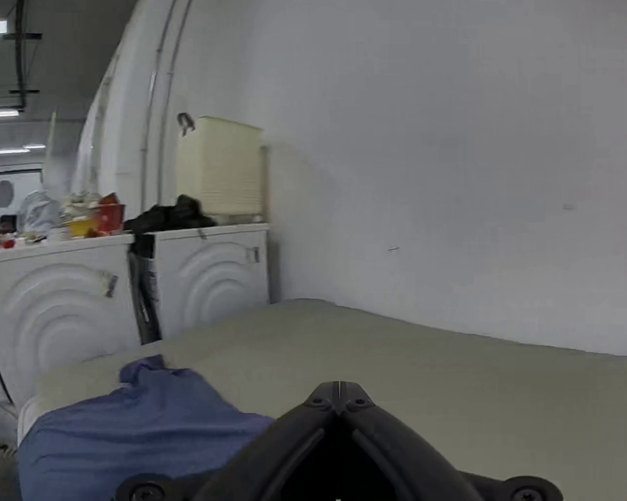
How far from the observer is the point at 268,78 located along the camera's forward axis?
1398mm

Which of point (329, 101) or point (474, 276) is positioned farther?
point (329, 101)

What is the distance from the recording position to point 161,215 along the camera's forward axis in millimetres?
999

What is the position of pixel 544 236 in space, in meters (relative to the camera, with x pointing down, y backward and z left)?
(-0.056, -0.685, -0.742)

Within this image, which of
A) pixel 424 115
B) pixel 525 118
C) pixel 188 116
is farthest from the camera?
pixel 188 116

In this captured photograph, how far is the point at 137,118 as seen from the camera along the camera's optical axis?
1.472 m

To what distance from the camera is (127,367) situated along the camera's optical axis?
543 mm

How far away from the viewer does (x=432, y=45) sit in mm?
831

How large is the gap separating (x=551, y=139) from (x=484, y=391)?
2.651 ft

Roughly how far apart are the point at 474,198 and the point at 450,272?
0.278 metres

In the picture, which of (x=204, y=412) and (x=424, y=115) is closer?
(x=204, y=412)

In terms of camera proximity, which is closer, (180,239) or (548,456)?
(548,456)

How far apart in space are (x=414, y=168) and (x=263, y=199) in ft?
2.701

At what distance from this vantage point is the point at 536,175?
68.4 centimetres

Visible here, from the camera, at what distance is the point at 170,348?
0.729m

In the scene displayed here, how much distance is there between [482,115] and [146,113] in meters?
1.906

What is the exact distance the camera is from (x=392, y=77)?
3.142 ft

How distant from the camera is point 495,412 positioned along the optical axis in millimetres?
409

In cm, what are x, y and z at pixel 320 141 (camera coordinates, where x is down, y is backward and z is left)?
(-50.3, -121.4, -2.6)

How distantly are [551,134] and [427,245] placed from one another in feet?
2.001

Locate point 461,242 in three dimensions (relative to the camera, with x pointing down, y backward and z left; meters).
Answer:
(-0.032, -0.873, -0.513)

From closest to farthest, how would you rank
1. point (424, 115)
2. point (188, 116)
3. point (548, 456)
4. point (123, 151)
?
point (548, 456) < point (424, 115) < point (188, 116) < point (123, 151)

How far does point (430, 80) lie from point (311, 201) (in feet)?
2.428
